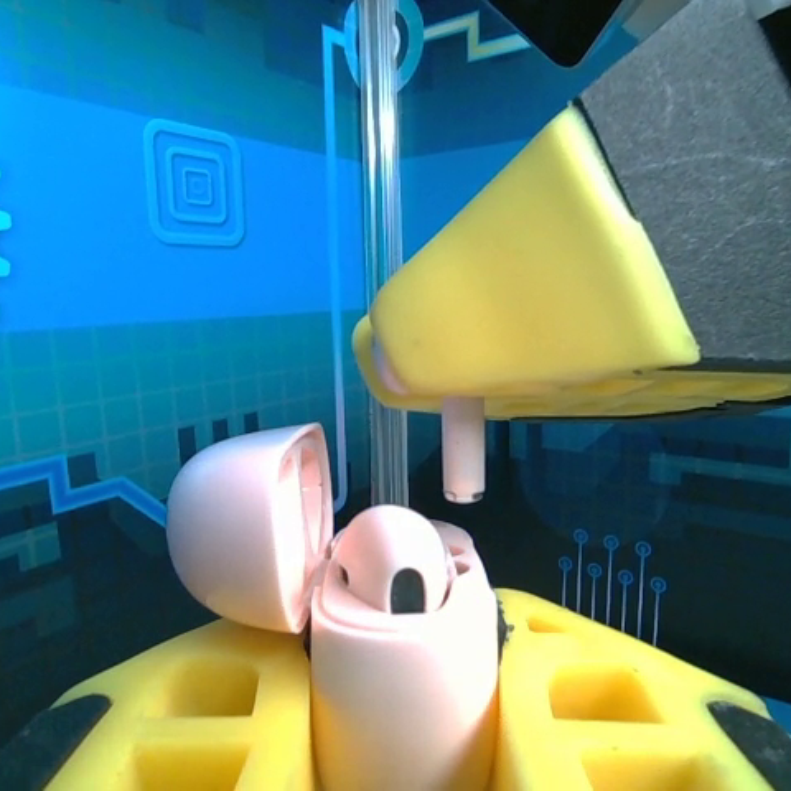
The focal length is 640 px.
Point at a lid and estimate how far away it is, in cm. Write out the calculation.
Position in the image: (249, 506)
Endpoints: (249, 434), (249, 625)
Apparent size = 625 - 434 = 191 px
True size: about 2.1 cm
Depth = focal length * true size / apparent size = 640 * 2.1 / 191 = 7.0 cm
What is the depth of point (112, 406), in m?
0.584
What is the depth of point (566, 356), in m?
0.079
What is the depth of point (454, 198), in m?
0.804
